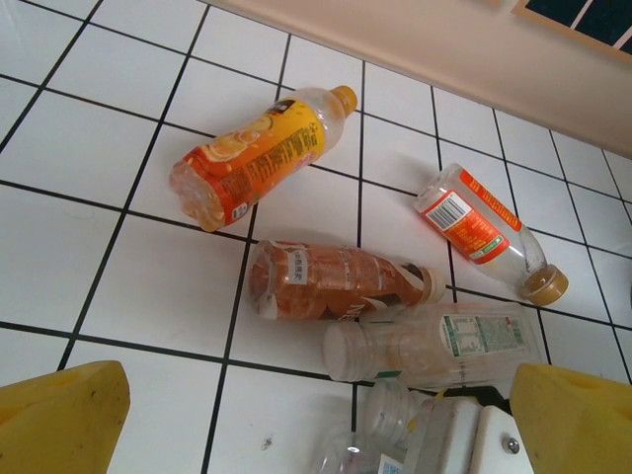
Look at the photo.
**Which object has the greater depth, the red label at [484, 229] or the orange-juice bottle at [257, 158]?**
red label

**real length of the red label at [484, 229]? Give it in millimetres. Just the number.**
73

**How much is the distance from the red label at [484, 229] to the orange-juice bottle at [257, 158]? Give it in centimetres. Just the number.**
21.1

